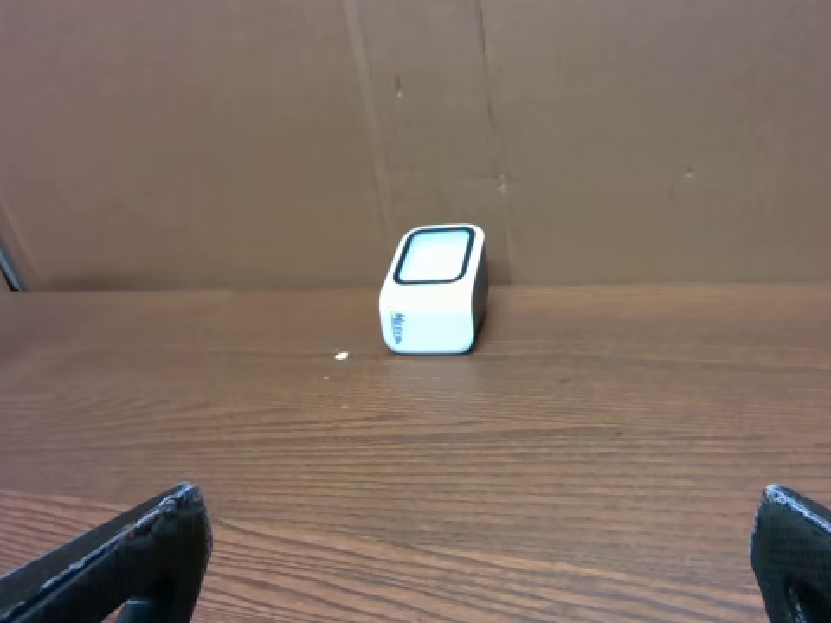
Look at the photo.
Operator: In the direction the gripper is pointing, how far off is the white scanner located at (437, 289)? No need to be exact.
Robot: About 40 cm.
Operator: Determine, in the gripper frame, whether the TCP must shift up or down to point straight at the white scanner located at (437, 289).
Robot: Move down.
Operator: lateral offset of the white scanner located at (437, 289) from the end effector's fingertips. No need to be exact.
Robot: That's 4 cm to the left.
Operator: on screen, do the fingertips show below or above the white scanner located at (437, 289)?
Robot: In the photo, the fingertips are below the white scanner located at (437, 289).
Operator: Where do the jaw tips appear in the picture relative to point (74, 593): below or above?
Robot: The jaw tips appear above point (74, 593) in the picture.
